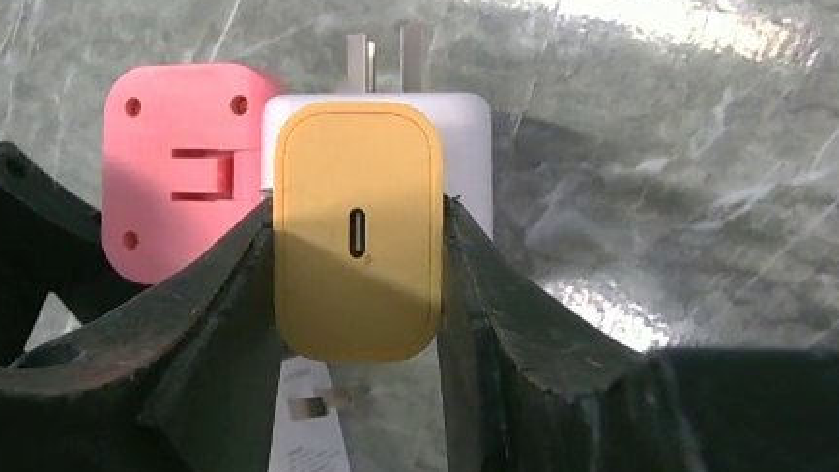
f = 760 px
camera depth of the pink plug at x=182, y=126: 22.1 centimeters
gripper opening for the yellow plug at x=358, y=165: 2.7 centimeters
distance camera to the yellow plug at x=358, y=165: 12.3 centimeters
